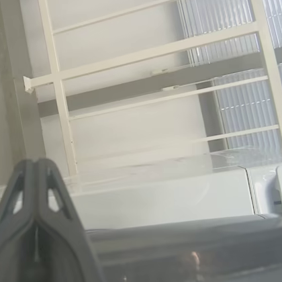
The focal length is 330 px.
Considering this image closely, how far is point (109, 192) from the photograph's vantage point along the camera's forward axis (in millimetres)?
478

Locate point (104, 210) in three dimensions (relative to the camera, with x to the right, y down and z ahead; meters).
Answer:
(-0.052, 0.099, 0.477)

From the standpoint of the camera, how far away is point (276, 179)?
0.477 meters

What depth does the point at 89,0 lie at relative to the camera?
3.711ft

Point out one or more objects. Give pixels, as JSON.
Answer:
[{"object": "white barred rack", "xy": [153, 10]}]

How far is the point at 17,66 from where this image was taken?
1.052m

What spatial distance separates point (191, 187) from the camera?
1.553 feet

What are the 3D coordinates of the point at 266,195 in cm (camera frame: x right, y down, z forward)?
(15.2, 6.6, 47.7)

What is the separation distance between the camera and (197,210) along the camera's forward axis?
0.474 metres

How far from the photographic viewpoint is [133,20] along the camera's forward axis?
116.5 cm

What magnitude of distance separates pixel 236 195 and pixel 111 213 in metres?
0.162

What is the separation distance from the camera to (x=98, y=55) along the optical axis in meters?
1.146
